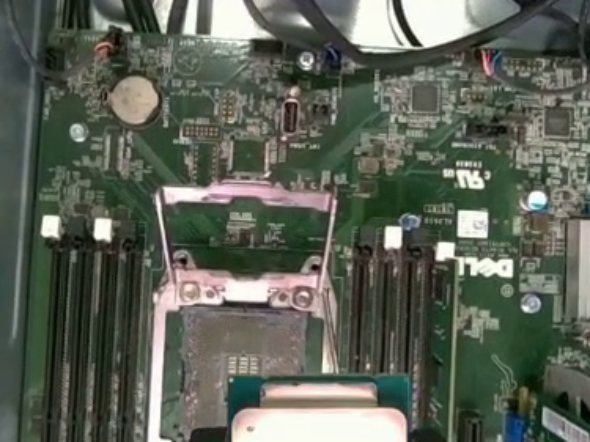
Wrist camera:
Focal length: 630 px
Less than 200 mm between the lens and pixel (507, 214)?
Answer: no
distance from camera to pixel (524, 428)? Reply in plain English.
Answer: Pixel (524, 428) sits about 256 mm away.
checking depth order, pixel (2, 110) or pixel (390, 132) nearer the camera? Reply in plain English.
Answer: Pretty sure it's pixel (2, 110).
distance camera pixel (117, 66)
Reply in plain English.
Answer: Estimated at 261 mm.
please estimate depth for pixel (403, 346)
Reply in plain English.
Answer: Its depth is about 263 mm.
Can you estimate how far pixel (507, 214) is from pixel (117, 66)? Reply in plain English.
Answer: The distance is about 178 mm.
Under 100 mm from the camera, pixel (95, 54)?
Answer: no
How far is pixel (524, 428) away from pixel (403, 346)? Reply in plain English.
Answer: About 58 mm.
